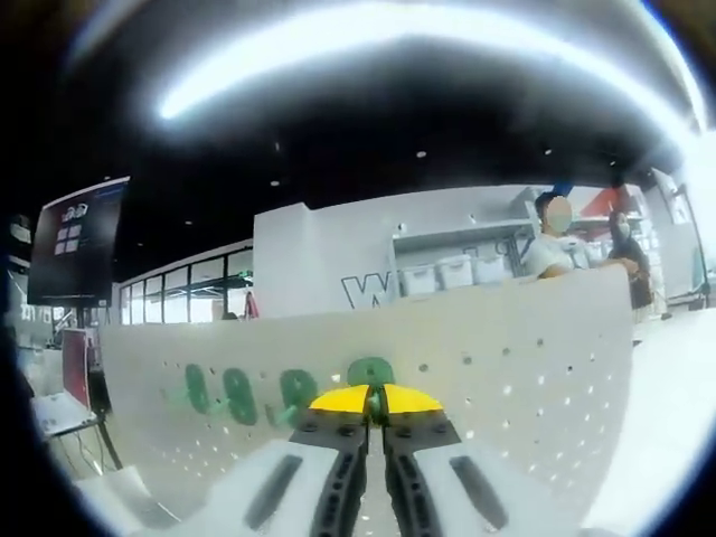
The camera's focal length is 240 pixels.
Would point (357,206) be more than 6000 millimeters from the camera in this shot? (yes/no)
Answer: No.
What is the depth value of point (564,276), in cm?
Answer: Roughly 12.2 centimeters.
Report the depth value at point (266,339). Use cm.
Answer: Roughly 13.8 centimeters.
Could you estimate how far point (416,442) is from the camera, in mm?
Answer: Roughly 84 millimeters.
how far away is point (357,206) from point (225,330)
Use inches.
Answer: Roughly 113.7 inches.
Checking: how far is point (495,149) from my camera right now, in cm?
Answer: Roughly 213.4 centimeters.
